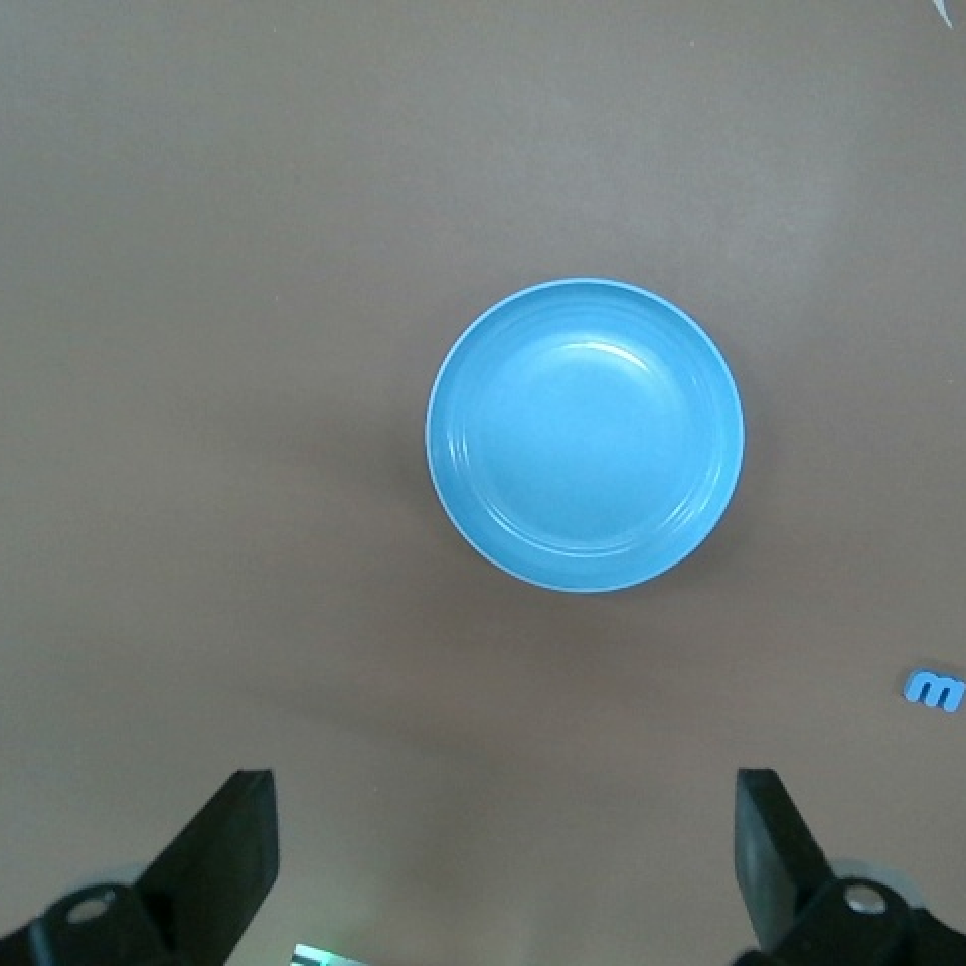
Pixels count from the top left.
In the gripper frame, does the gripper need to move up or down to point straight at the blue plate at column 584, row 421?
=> up
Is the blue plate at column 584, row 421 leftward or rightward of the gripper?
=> right
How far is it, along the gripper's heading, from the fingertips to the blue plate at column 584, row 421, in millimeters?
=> 343
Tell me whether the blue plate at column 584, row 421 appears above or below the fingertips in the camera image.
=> above
